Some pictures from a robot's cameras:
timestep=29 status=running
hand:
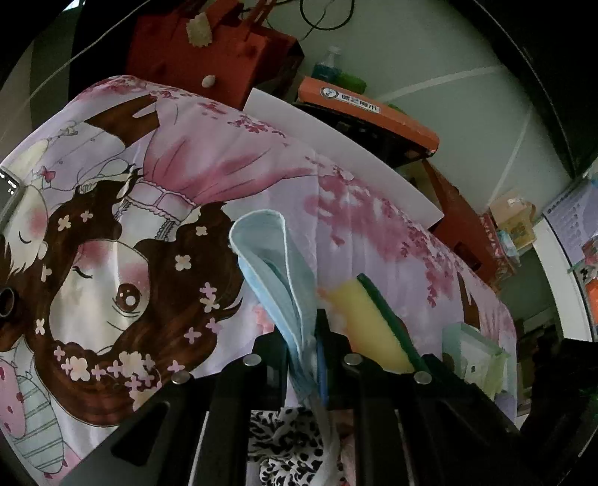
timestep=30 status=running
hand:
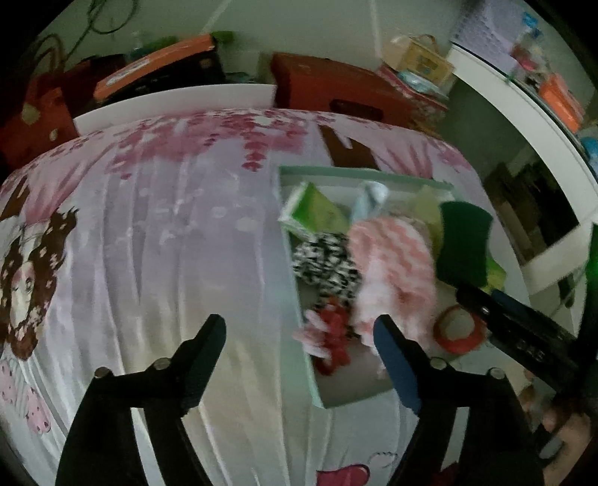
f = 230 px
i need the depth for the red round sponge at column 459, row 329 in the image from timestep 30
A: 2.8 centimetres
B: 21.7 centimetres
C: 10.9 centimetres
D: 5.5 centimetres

B

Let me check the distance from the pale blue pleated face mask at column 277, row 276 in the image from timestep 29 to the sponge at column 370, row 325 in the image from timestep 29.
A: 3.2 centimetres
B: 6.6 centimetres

B

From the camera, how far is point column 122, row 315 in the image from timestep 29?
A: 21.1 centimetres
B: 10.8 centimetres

B

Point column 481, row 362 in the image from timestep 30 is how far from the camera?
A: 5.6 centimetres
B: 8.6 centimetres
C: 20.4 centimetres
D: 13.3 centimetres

C

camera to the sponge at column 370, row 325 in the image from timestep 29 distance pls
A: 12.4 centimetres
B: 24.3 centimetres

A

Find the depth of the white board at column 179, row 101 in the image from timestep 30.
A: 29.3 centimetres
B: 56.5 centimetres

A

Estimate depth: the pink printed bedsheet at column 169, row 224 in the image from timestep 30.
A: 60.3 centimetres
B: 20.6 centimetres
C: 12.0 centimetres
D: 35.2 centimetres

B

